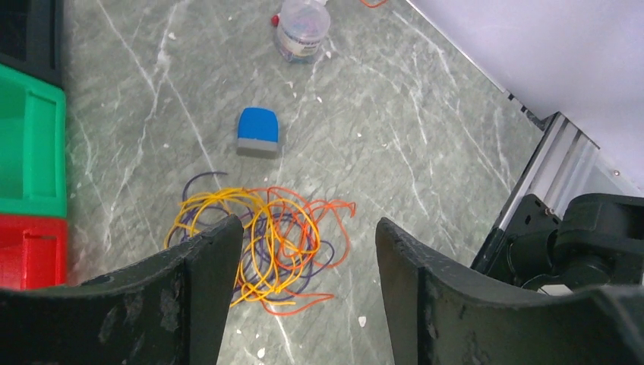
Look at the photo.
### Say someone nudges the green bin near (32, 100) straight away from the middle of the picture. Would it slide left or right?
left

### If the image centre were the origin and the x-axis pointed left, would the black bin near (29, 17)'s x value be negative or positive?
positive

